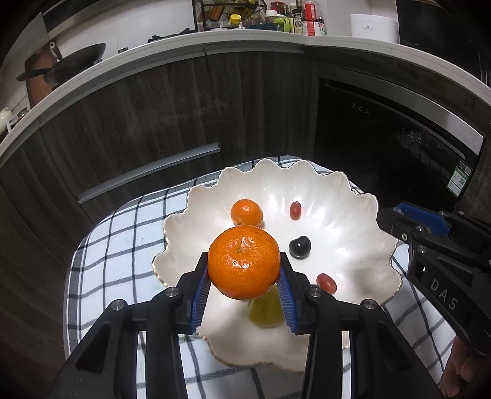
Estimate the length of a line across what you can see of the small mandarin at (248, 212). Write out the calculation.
Real size ≈ 4.5 cm
Opposite edges: (230, 212), (262, 213)
Size in the image = √((262 − 230)² + (213 − 212)²) = 32 px
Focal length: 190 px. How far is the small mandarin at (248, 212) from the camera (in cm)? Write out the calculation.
Distance = focal length × real size ÷ size in the image = 190 × 4.5 ÷ 32 = 26.7 cm
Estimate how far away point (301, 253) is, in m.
0.229
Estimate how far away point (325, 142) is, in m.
0.674
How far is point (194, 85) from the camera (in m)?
0.466
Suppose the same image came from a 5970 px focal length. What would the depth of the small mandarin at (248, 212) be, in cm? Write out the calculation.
Distance = focal length × real size ÷ size in the image = 5970 × 4.5 ÷ 32 = 839.5 cm
